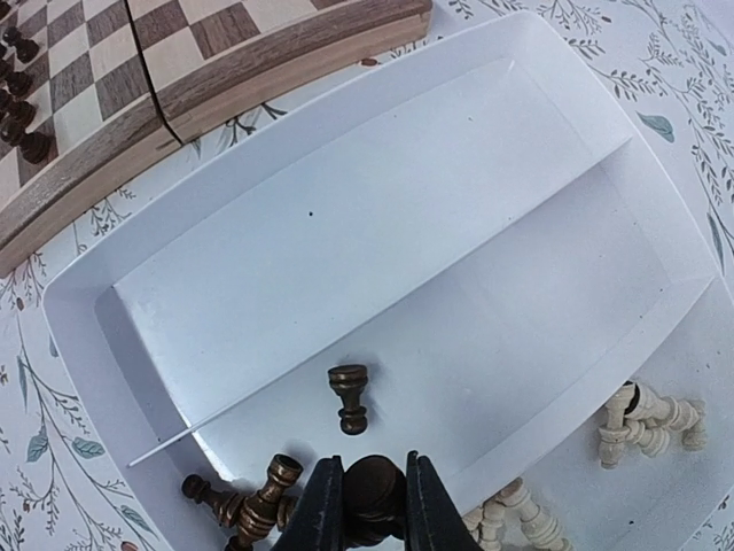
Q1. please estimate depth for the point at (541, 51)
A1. It's about 16.5 centimetres away.

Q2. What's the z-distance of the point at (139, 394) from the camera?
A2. That's 15.1 centimetres.

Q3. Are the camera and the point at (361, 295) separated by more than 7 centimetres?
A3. Yes.

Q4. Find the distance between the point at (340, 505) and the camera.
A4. It's about 7.0 centimetres away.

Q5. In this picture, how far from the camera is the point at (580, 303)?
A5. About 16.4 centimetres.

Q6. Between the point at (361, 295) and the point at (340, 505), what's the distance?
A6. Estimated: 10.0 centimetres.

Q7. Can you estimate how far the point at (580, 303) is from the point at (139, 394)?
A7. 20.8 centimetres or so.

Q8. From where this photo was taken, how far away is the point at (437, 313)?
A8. Around 16.2 centimetres.

